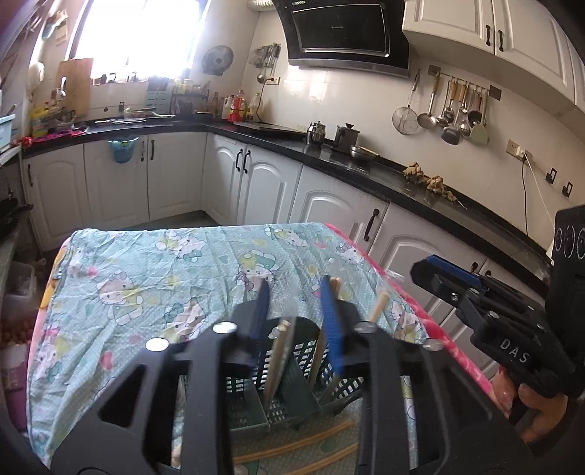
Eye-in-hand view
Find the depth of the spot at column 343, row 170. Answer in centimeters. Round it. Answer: ~77 cm
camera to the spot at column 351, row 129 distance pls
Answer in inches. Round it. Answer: ~45 in
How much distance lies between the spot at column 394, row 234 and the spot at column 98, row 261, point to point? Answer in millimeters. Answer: ~846 mm
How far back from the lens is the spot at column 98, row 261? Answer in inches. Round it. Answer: ~14 in
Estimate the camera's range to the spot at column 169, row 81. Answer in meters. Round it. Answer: ~1.31 m
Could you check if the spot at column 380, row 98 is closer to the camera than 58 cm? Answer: No
